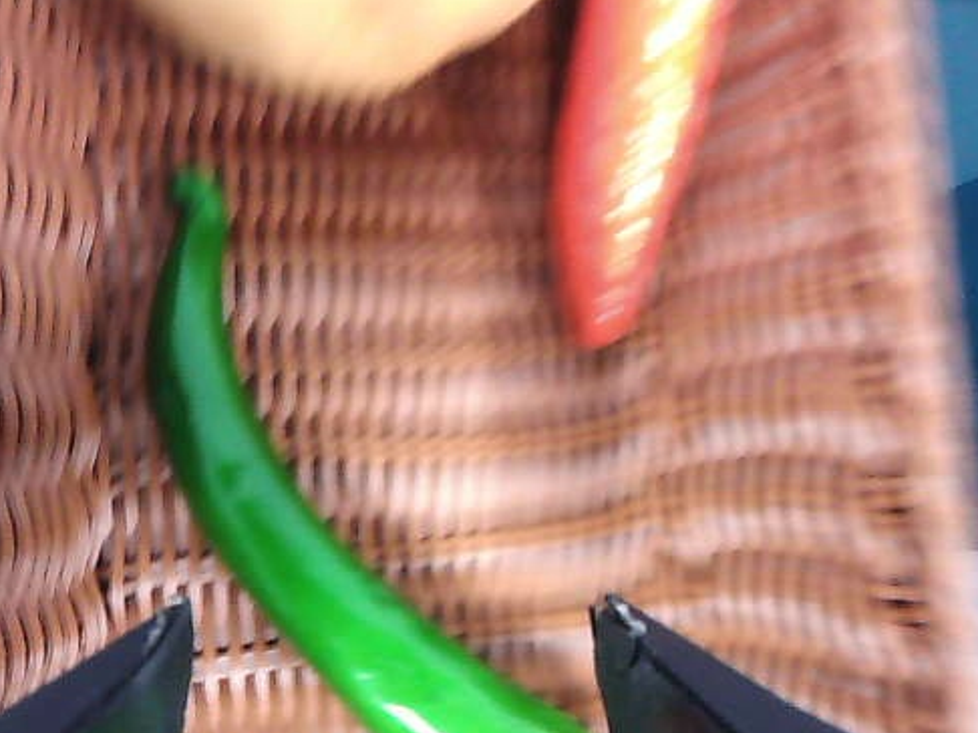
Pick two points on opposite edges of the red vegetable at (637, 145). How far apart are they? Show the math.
Real span ~ 3.0 cm
Endpoints: (557, 126), (690, 159)
Apparent span = sqrt((690 - 557)**2 + (159 - 126)**2) = 137 px
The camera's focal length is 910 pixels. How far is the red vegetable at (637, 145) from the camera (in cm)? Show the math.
Depth = focal length * real span / apparent span = 910 * 3.0 / 137 = 19.9 cm
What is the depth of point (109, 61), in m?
0.206
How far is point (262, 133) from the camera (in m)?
0.211
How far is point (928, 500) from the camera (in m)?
0.179
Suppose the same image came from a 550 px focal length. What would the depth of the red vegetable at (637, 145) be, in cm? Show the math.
Depth = focal length * real span / apparent span = 550 * 3.0 / 137 = 12.0 cm
